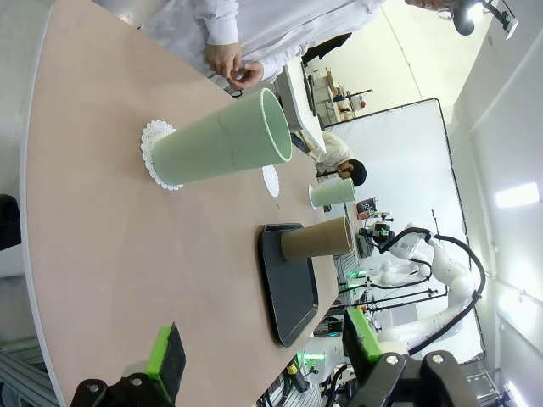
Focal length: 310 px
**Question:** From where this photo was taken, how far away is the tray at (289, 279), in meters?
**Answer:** 0.711 m

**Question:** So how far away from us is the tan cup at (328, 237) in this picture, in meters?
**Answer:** 0.658 m

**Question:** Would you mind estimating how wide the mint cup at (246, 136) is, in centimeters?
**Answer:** 7.0 cm

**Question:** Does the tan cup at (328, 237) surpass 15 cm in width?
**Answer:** no

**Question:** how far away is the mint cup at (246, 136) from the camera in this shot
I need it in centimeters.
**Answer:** 30.7 cm

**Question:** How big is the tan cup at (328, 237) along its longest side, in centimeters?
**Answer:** 16.3 cm

